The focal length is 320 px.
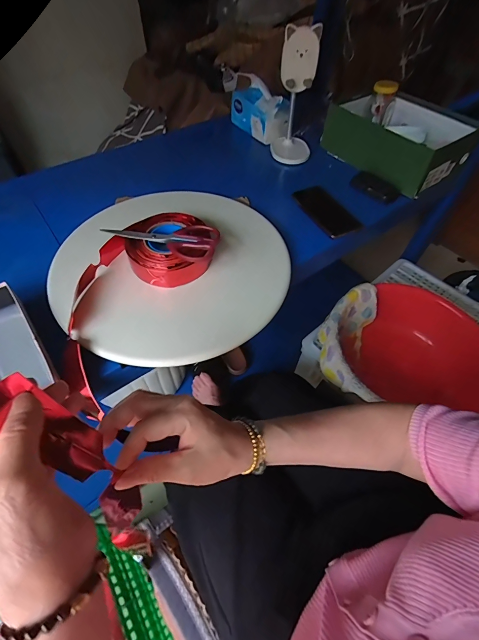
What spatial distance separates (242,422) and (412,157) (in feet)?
2.31

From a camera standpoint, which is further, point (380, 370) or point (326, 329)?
point (380, 370)

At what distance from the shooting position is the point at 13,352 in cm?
46.5

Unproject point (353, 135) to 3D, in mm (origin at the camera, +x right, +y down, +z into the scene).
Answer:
(271, -437, 755)

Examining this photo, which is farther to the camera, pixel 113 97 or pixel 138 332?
pixel 113 97

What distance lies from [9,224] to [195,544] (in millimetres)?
695

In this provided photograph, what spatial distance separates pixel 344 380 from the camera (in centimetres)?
60.3

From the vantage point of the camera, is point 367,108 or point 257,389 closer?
point 257,389

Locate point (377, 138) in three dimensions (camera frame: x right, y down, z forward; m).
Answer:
(0.304, -0.398, 0.698)

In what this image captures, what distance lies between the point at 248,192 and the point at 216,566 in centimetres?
93.2

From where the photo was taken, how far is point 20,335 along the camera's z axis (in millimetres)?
477

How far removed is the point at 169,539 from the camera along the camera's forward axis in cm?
47.4

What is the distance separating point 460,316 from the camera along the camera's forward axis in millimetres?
692

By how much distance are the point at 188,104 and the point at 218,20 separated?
408 mm

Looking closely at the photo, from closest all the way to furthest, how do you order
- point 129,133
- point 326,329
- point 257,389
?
point 257,389, point 326,329, point 129,133

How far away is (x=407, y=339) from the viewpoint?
0.75m

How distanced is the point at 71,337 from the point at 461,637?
49.4 cm

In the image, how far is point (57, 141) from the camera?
1.40 m

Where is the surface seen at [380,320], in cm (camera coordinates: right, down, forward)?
(33.6, 0.2, 75.8)

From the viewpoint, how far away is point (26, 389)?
20.3 centimetres

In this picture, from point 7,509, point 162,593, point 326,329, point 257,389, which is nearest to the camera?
point 7,509

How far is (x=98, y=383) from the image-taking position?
45.3 centimetres

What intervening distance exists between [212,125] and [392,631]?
120.6 cm
